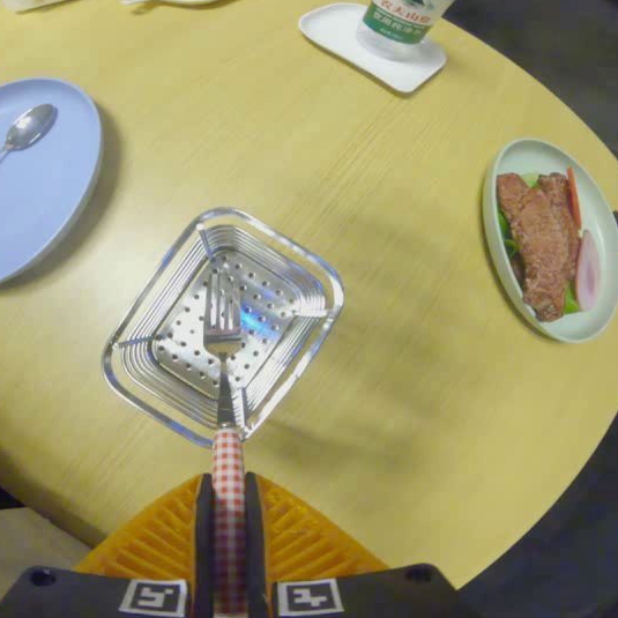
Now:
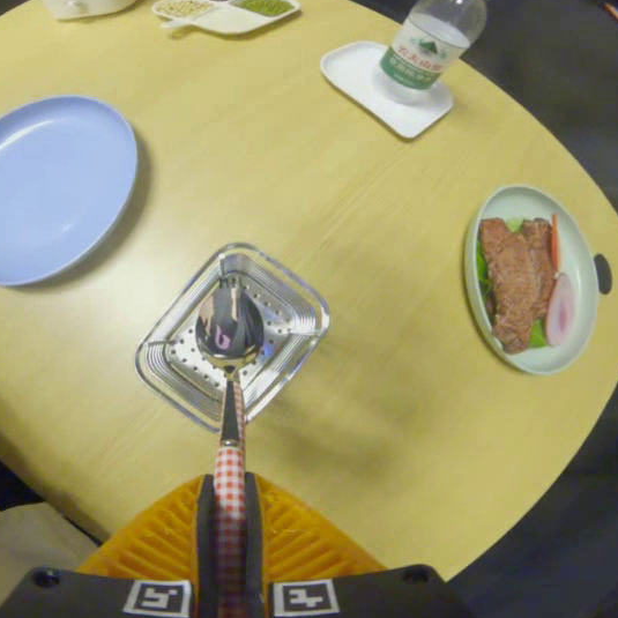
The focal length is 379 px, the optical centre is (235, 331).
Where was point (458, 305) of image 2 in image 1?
[481, 271]
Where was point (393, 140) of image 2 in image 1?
[388, 96]
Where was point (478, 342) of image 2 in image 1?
[507, 311]
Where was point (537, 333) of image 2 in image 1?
[570, 297]
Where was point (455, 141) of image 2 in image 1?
[454, 95]
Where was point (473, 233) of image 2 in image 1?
[489, 191]
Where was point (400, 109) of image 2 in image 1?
[390, 65]
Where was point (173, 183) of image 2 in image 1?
[147, 157]
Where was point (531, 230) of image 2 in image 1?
[549, 185]
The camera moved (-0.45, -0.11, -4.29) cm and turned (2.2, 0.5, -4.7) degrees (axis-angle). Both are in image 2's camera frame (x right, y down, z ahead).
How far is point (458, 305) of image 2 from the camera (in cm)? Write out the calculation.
Match in image 1: (481, 271)
Lens distortion: too large to triangulate
Depth by eye ≈ 30.7 cm
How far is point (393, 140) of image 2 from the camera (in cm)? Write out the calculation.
Match in image 1: (388, 96)
Lens distortion: too large to triangulate
Depth by eye ≈ 30.5 cm
